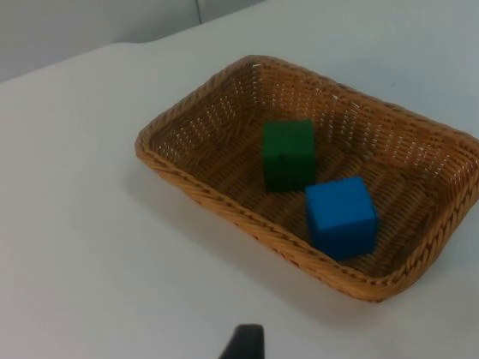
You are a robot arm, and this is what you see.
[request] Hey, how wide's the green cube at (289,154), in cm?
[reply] Edge to edge, the green cube at (289,154) spans 4.8 centimeters.
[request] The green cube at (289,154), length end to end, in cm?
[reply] Tip to tip, the green cube at (289,154) measures about 6.9 centimeters.
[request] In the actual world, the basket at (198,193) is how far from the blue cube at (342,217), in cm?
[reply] The actual distance between the basket and the blue cube at (342,217) is close to 12.6 centimeters.
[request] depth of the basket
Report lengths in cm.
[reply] The depth of the basket is 45.5 centimeters.
